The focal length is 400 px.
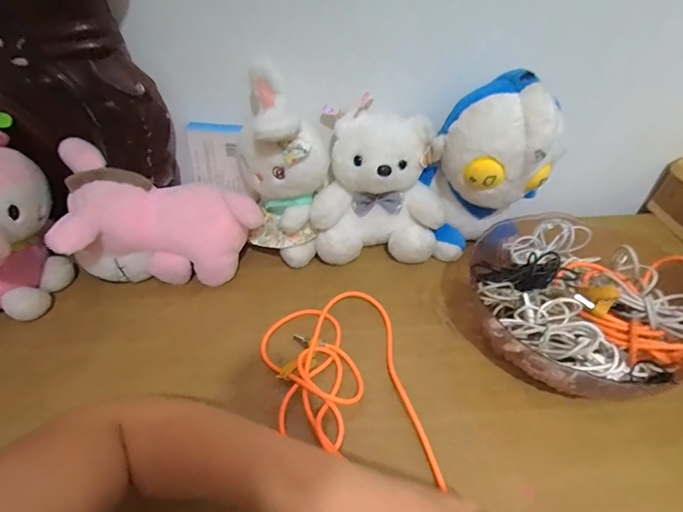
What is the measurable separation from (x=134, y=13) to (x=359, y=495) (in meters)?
0.542

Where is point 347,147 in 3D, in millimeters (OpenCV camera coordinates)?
(7, -141, 511)

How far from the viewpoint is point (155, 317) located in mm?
522

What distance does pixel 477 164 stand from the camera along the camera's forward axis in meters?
0.479

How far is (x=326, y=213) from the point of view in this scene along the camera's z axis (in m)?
0.529

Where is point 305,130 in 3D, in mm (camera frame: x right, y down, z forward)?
(-43, -152, 480)

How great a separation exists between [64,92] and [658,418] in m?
0.791

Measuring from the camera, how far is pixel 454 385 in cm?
44.9

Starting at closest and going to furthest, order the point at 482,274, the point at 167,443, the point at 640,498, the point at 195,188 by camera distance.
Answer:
the point at 167,443 < the point at 640,498 < the point at 482,274 < the point at 195,188

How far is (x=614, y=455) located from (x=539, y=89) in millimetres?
394

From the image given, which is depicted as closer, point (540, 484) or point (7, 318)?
point (540, 484)

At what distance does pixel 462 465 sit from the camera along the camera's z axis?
0.388m

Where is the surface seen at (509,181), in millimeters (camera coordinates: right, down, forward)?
(205, -90, 482)

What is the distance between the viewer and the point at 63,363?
47.4cm

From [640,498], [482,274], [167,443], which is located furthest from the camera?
[482,274]

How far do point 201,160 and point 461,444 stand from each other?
49.1 centimetres

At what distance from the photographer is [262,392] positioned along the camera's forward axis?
0.445m

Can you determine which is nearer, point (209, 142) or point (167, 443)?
point (167, 443)

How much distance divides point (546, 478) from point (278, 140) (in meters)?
0.444

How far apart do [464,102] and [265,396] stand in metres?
0.424

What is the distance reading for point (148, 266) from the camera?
534 millimetres

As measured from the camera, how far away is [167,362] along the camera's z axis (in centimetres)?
48.4

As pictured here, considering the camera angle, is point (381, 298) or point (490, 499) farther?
point (381, 298)
